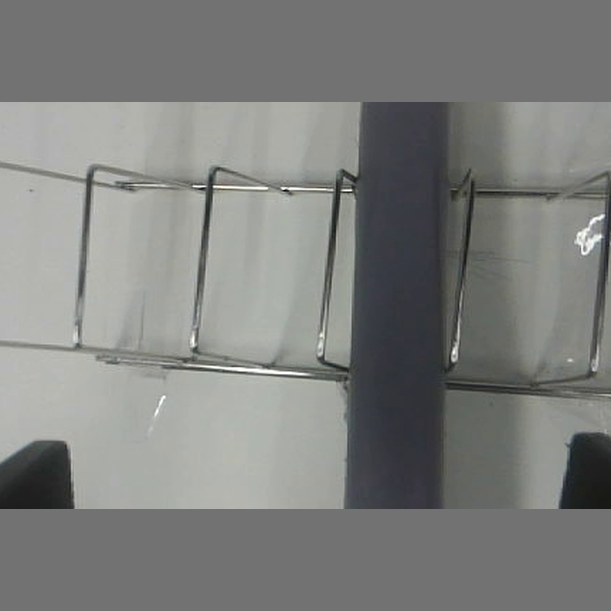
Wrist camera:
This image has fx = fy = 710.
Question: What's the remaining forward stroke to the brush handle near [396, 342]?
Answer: 10.4 cm

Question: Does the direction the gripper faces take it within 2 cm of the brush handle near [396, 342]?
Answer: No

